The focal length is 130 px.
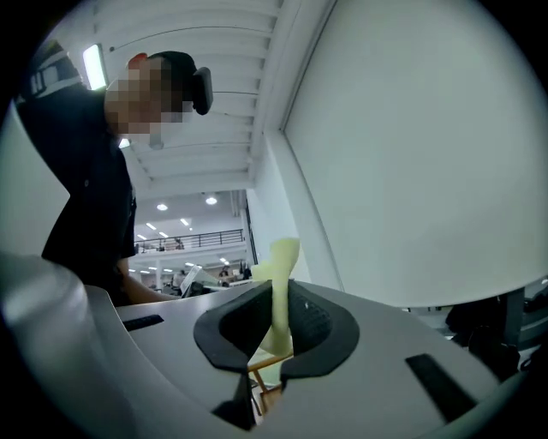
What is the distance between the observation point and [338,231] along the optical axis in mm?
796

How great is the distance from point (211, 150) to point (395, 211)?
7.546ft

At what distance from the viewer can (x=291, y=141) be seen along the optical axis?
126.9 cm

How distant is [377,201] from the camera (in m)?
0.520

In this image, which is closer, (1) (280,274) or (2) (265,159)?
(1) (280,274)

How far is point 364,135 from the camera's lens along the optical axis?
51.5cm

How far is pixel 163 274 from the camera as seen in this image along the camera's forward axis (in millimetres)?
5382

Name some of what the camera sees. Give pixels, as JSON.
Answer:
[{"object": "cloth", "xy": [280, 262]}]

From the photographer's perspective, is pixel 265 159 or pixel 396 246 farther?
pixel 265 159

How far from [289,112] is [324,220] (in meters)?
1.238

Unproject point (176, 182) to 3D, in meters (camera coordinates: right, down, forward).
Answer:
(-1.883, -0.674, 1.977)

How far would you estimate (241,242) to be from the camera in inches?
279.69

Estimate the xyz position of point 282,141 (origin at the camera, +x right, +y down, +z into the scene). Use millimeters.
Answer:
(43, -870, 1323)

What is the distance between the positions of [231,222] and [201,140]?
6.065 m

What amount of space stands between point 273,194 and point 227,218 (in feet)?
21.470

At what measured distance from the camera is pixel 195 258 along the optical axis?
6.220 m

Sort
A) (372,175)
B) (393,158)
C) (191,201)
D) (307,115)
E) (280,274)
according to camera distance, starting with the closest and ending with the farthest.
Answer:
(280,274), (393,158), (372,175), (307,115), (191,201)

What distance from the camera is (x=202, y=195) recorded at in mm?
5809
